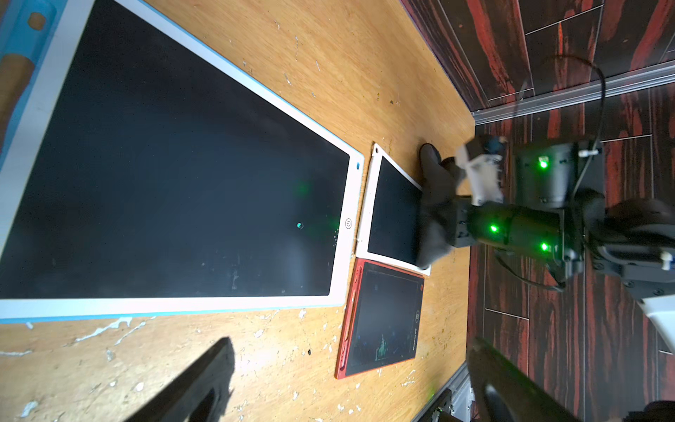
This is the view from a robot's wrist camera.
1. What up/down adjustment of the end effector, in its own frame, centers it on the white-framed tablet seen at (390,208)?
down 0.083 m
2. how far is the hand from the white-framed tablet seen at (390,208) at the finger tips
~0.311 m
